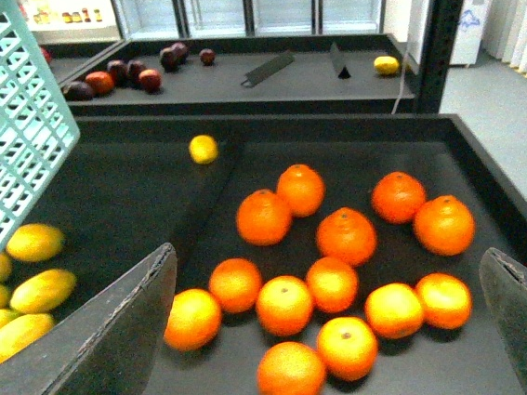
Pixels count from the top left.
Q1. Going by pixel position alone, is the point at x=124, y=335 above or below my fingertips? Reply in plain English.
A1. In the photo, the point at x=124, y=335 is below the fingertips.

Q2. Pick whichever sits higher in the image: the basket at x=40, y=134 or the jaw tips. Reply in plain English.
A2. The basket at x=40, y=134 is higher in the image.

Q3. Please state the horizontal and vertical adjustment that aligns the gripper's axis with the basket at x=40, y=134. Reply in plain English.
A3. To center the basket at x=40, y=134 on the tool axis, the gripper moves 0.288m left and 0.090m down.

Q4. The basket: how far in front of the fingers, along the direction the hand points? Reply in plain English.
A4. The forward distance from the fingertips along the gripper's pointing direction to the basket is 0.290m.

